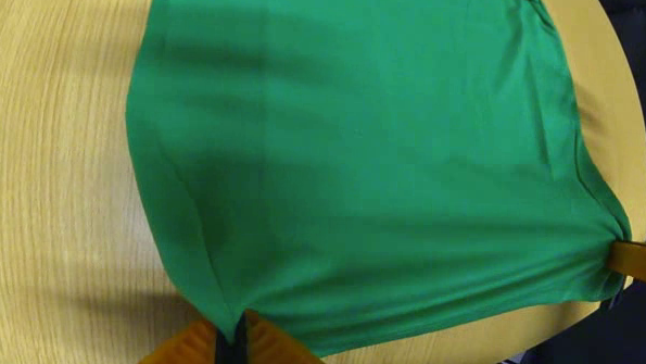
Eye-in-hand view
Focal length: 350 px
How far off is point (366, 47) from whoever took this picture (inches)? Its depth is about 8.1 inches.
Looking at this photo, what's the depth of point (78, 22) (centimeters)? I'd estimate 14.8 centimeters.
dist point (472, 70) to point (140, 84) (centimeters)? My estimate is 22.8 centimeters.
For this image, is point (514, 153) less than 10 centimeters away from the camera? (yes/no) No
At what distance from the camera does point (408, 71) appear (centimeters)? I'd estimate 21.3 centimeters.
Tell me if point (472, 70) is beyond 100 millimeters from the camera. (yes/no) Yes
